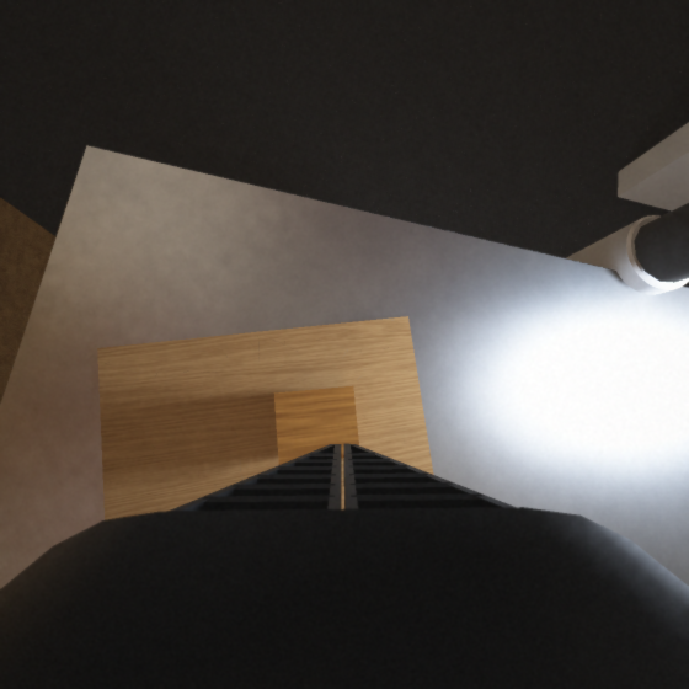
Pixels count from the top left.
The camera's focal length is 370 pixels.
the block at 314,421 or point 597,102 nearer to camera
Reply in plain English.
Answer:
That would be the block at 314,421.
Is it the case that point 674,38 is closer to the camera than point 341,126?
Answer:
No.
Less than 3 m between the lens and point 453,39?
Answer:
Yes.
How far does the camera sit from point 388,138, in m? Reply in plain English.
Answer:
Point 388,138 sits about 1.32 m away.
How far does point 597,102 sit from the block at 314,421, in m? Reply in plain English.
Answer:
roughly 1.87 m
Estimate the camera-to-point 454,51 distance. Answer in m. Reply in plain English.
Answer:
That's 1.42 m.
